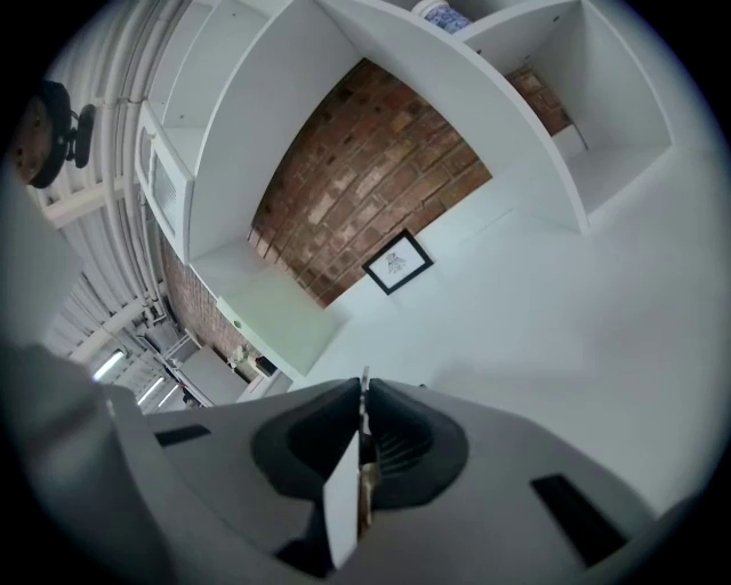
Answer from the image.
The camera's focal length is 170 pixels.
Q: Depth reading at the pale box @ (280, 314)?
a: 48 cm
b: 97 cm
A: a
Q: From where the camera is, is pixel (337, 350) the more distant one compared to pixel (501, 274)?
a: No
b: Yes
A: b
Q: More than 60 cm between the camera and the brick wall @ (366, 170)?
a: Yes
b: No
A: b
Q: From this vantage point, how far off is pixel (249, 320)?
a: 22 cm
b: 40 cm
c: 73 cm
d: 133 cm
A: b
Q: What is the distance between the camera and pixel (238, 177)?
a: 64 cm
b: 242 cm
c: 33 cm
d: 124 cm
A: c
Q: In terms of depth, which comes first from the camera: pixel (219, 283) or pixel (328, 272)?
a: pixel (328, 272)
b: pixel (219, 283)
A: b
